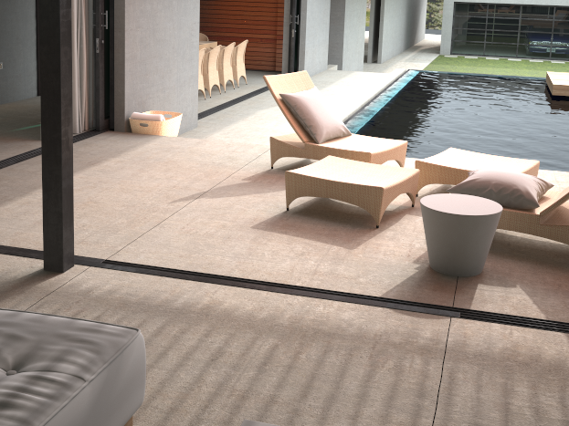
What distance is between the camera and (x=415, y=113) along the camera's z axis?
1258 cm

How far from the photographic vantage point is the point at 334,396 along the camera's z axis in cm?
332

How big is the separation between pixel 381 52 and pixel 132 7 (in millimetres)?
19352

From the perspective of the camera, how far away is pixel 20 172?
6.72 m

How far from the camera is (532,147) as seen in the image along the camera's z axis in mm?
10268

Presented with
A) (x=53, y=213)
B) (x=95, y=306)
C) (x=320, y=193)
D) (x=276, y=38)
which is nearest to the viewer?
(x=95, y=306)

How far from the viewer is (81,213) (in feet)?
18.6

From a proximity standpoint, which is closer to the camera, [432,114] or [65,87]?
[65,87]

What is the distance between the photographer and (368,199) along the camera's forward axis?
5.57 metres

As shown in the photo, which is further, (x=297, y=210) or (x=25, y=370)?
(x=297, y=210)

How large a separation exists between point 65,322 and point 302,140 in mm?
4268

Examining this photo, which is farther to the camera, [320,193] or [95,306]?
[320,193]

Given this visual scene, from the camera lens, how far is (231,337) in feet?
12.5

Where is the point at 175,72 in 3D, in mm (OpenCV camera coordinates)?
(-1335, -1725, 9776)

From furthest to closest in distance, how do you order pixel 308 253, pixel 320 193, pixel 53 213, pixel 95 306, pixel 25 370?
pixel 320 193 > pixel 308 253 > pixel 53 213 > pixel 95 306 > pixel 25 370

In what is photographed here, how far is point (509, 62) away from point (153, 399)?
28618 mm

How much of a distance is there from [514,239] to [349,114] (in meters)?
6.98

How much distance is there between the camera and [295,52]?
16.4m

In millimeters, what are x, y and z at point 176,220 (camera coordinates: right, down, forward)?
(-745, 48, 5598)

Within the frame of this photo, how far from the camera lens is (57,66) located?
4.17 meters

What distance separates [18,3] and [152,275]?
22.5ft

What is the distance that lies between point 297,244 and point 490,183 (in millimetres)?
1305

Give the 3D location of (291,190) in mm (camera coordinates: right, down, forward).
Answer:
(53, -168, 5868)
